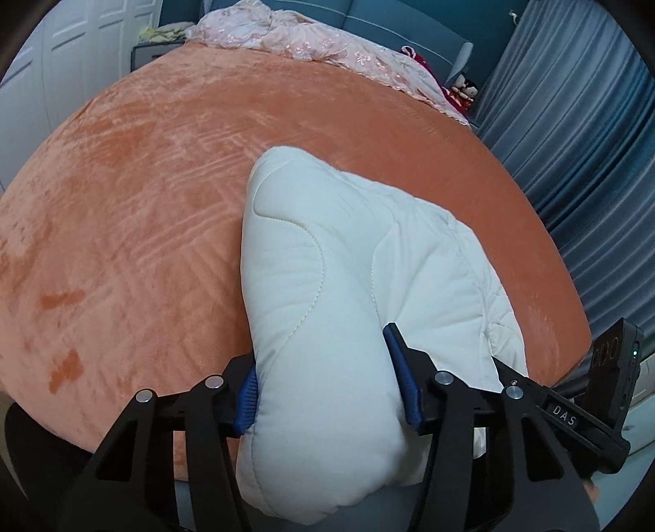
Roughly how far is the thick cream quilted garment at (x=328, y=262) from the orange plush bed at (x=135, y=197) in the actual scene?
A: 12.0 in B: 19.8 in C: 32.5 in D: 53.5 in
A: 12.0 in
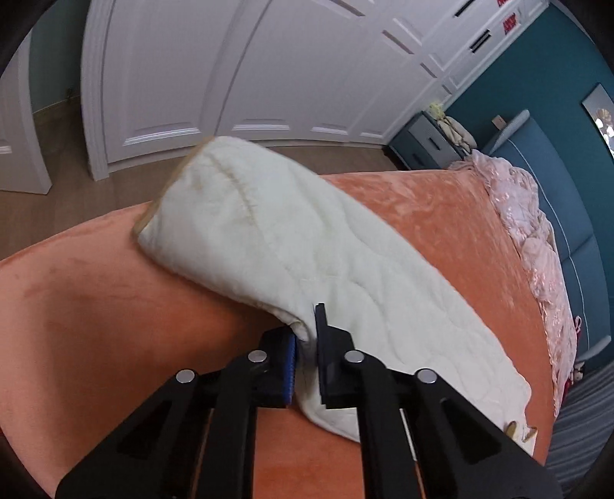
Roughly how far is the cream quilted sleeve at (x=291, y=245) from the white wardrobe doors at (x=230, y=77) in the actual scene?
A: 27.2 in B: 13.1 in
A: 27.2 in
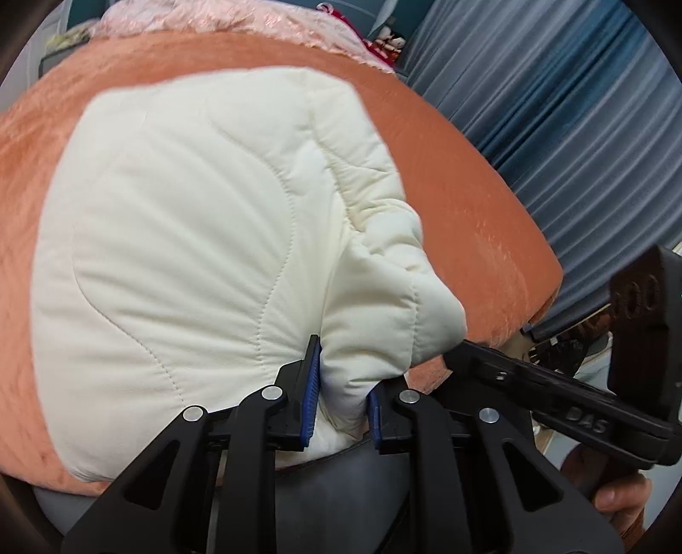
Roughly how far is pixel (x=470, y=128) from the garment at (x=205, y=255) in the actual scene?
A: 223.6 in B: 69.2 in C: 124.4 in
B: 69.2 in
